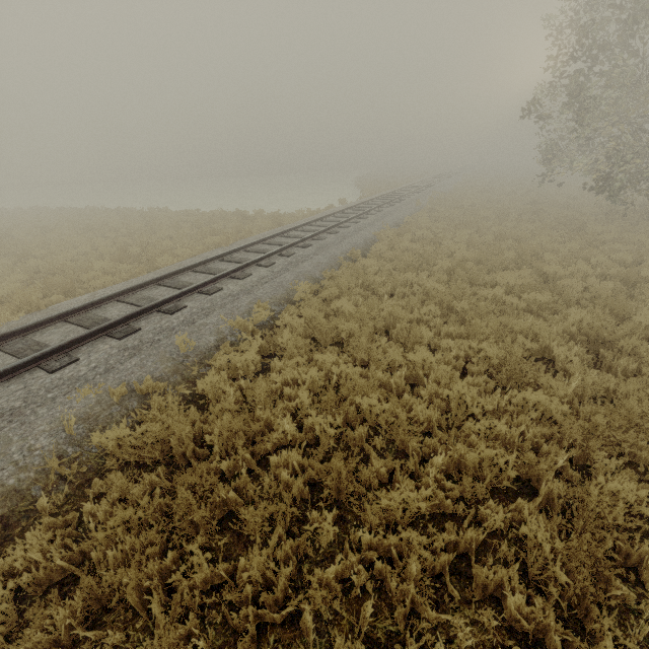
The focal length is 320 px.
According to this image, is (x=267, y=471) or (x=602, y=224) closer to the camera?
(x=267, y=471)

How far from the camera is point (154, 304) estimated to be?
24.4 feet

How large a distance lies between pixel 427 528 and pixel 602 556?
1.55 metres

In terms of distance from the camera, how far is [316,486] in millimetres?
4211

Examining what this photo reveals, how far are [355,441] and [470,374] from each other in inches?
103

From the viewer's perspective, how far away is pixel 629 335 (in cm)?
664

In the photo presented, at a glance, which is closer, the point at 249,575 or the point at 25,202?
the point at 249,575

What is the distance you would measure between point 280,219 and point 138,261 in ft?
24.2

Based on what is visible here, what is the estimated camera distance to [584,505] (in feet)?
11.4

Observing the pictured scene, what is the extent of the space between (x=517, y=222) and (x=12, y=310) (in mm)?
19146

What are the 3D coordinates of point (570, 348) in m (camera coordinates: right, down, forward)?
(4.96, 0.48, 6.55)

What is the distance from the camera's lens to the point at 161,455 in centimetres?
460

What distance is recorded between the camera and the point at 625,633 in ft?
9.35

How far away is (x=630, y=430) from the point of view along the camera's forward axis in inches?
178

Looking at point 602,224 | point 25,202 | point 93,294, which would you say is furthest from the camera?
point 25,202

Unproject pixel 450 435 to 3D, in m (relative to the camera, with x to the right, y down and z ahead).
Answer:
(1.72, 1.52, 4.43)

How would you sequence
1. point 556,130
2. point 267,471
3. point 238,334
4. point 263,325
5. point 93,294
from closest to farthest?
point 267,471
point 238,334
point 263,325
point 93,294
point 556,130

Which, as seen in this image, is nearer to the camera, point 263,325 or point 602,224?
point 263,325

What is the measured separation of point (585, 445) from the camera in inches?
168
